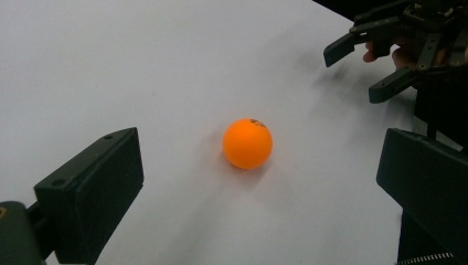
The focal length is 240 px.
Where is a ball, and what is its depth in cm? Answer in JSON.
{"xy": [247, 144], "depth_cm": 17.7}
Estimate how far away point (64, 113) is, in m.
0.192
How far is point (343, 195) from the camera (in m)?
0.213
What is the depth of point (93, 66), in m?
0.229
